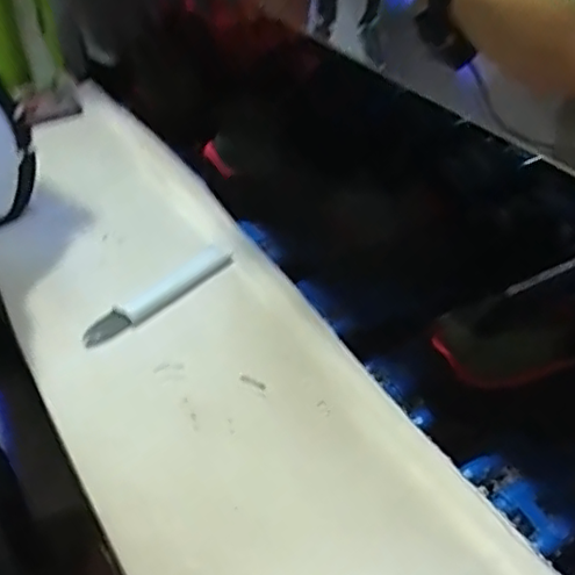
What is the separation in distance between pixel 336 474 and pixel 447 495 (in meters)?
0.078

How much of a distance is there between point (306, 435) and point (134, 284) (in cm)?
22.6

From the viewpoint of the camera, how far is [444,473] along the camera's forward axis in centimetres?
50.3

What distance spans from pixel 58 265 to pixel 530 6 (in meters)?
0.522

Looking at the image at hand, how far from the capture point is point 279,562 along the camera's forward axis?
0.445m

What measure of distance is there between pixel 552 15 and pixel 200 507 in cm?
57.6

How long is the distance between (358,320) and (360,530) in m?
0.299

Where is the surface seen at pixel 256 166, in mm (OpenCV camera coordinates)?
(-38, -143, 849)

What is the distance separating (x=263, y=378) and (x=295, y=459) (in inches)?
3.40

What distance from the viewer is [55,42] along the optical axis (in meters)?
0.945

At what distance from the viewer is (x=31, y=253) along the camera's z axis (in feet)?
2.287

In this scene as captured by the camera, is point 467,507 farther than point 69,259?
No

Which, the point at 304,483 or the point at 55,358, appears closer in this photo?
the point at 304,483

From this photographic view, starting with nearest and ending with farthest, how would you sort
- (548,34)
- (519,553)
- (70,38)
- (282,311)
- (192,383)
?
1. (519,553)
2. (192,383)
3. (282,311)
4. (548,34)
5. (70,38)

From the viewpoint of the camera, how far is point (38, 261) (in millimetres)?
687

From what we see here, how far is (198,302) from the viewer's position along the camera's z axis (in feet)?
2.095

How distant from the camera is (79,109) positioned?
3.005ft

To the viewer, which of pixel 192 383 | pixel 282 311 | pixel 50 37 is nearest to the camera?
pixel 192 383

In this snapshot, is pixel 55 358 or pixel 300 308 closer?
pixel 55 358

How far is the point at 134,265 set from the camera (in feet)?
2.214

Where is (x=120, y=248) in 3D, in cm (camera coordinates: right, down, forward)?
(-16.7, -3.9, 70.4)

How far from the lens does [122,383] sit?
0.563 meters

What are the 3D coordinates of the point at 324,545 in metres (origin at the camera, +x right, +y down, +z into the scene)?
(0.024, 0.169, 0.457)
